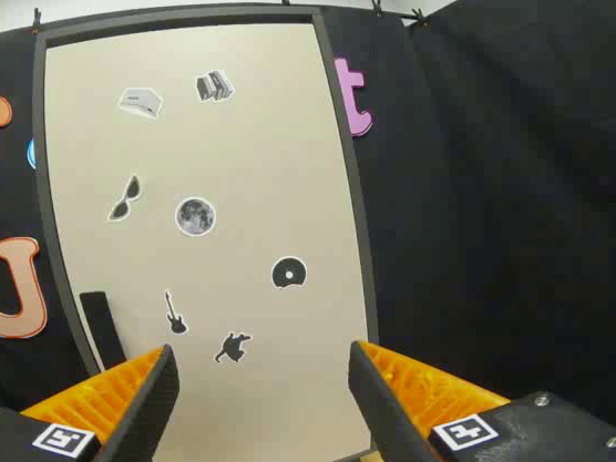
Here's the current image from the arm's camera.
Tell me how far into the scene the black cloth wall located at [541, 175] sits, measured from the camera.
A. 1.943 metres
B. 0.468 metres
C. 0.953 metres
D. 3.960 metres
Answer:
C
Depth ordering question: the dark vertical handle located at [100, 325] in front of the spot at pixel [280, 185] relative to the camera?
A. No
B. Yes
Answer:
B
At what distance from the camera does the spot at pixel [116, 223] appear?
A. 0.525 metres
B. 0.346 metres
Answer:
B
Depth reading at the shoe cabinet located at [209, 252]?
A. 0.383 metres
B. 0.198 metres
Answer:
A
